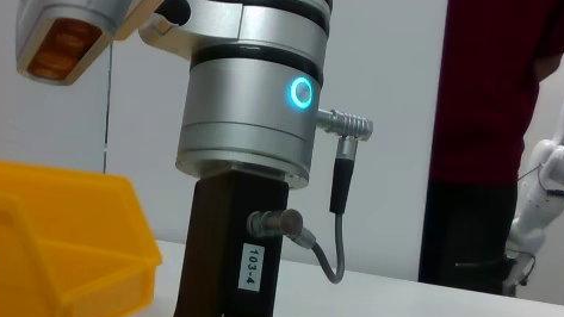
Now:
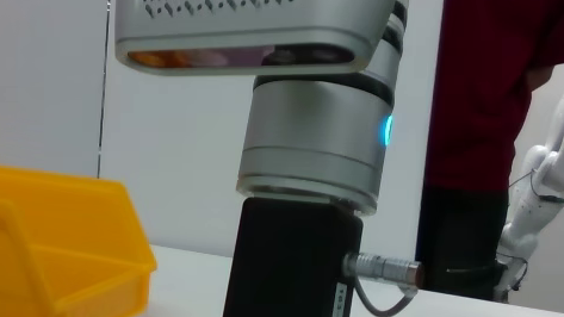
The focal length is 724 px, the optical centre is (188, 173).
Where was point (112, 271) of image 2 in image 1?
[118, 265]
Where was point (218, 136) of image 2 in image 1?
hidden
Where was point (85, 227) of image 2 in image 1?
[91, 221]
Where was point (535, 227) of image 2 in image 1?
[543, 221]
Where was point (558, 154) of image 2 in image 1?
out of view
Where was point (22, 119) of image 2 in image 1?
[28, 115]
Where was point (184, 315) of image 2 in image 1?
hidden
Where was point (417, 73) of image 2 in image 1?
[423, 67]
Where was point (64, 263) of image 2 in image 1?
[71, 258]
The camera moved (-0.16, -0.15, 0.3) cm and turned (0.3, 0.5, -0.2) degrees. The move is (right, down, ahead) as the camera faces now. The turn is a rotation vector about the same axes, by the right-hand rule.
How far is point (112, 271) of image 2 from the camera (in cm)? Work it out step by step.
Match in image 1: (118, 265)
Lens distortion: small
Corrected for the turn = (118, 265) rotated by (-0.3, -0.5, 0.2) degrees = (111, 269)
Disparity in y = 269 - 271 = -2 px, too small to triangulate
Estimated depth ≈ 55.9 cm
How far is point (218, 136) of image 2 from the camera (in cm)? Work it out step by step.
Match in image 1: hidden, so can't triangulate
Estimated depth ≈ 89.6 cm
